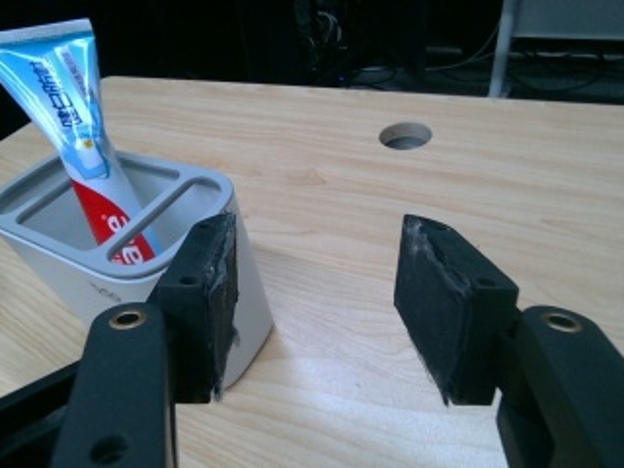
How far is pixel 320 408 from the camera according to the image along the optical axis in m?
0.237

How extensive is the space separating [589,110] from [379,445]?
0.360 metres

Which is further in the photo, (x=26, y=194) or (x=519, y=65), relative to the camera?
(x=519, y=65)

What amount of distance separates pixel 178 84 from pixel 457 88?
1.427 m

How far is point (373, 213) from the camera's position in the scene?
0.345 m

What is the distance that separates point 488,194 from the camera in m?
0.342

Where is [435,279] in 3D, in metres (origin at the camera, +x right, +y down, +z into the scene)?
(0.024, 0.009, 0.084)

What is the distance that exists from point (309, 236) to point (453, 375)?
0.261m

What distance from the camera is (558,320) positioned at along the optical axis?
70 millimetres

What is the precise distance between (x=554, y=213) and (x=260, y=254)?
218mm

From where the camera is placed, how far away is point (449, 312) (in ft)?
0.259

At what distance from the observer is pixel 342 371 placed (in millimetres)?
251

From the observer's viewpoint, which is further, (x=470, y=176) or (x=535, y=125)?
(x=535, y=125)

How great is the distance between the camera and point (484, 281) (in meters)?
0.075

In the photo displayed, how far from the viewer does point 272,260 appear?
0.326 m

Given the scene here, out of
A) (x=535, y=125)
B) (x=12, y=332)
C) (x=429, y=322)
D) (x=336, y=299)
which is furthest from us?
(x=535, y=125)

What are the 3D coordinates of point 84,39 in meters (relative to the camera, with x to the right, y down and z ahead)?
(-0.124, -0.106, 0.222)
